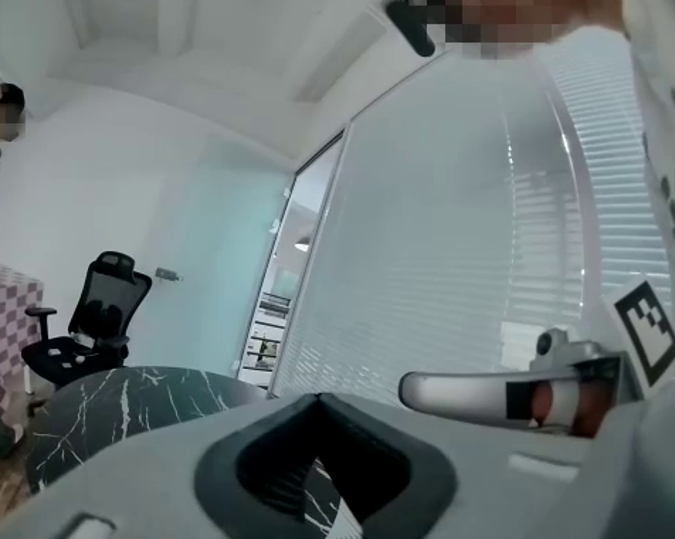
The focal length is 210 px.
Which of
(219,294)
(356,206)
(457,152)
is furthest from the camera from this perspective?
(219,294)

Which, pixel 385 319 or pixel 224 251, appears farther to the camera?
pixel 224 251

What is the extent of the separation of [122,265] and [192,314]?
68.6 cm

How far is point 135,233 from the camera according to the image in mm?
1297

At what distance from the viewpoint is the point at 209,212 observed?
1656mm

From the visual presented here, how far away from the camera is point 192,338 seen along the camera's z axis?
5.009 feet

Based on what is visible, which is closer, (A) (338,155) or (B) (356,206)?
(B) (356,206)

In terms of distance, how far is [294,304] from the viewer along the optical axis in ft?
3.739

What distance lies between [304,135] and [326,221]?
1679mm

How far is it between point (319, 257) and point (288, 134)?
1.801m

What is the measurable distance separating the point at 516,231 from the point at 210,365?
216.3 centimetres

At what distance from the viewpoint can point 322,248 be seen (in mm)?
1114

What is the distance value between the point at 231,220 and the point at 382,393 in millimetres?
1805

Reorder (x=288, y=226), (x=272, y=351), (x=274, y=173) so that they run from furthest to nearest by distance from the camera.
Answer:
(x=288, y=226)
(x=272, y=351)
(x=274, y=173)

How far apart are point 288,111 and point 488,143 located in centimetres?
232.4

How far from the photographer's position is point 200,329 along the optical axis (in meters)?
1.576

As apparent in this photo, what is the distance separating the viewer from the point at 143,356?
4.182 ft

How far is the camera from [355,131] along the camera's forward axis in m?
1.304

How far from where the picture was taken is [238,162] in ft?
5.934

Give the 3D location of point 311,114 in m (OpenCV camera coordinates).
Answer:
(-0.282, -1.874, 2.305)

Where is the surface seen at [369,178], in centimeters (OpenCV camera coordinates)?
(15.4, -43.8, 99.7)

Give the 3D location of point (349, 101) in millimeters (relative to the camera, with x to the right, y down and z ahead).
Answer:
(120, -1394, 1565)

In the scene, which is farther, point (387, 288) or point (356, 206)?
point (356, 206)
